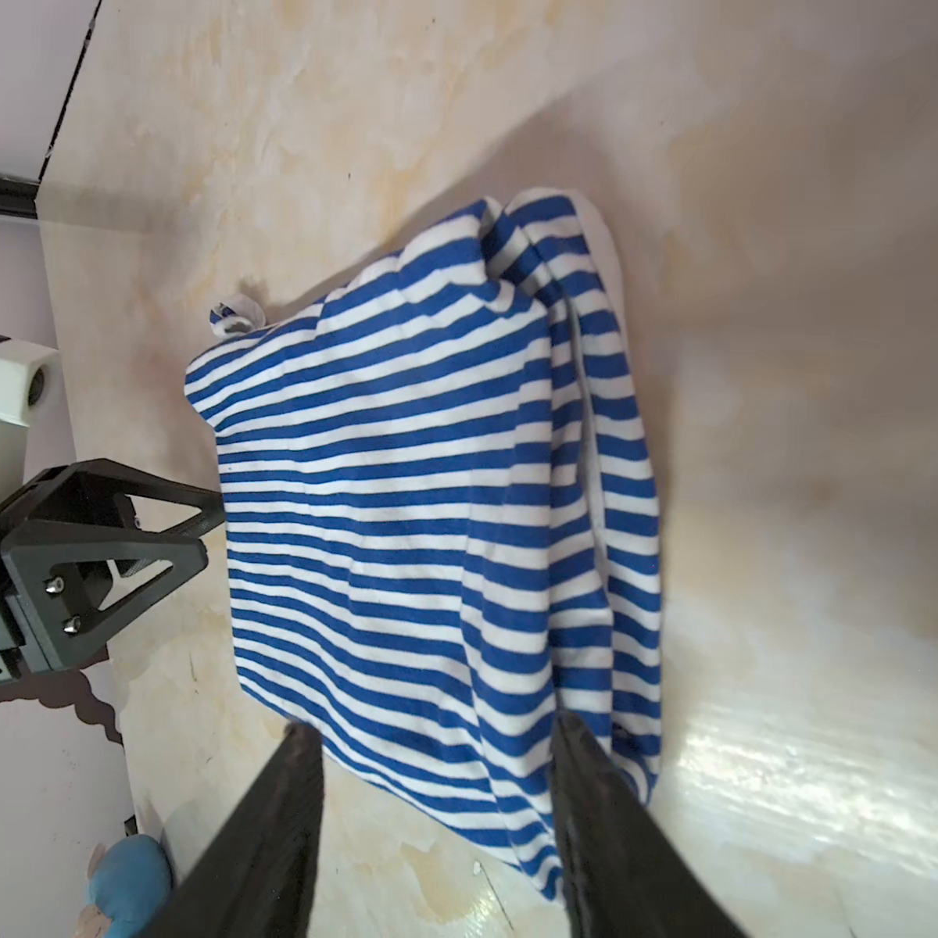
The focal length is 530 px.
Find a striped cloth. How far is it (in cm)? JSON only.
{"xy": [436, 474], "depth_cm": 16.6}
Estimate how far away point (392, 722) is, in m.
0.180
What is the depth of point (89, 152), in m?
0.430
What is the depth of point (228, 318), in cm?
25.4
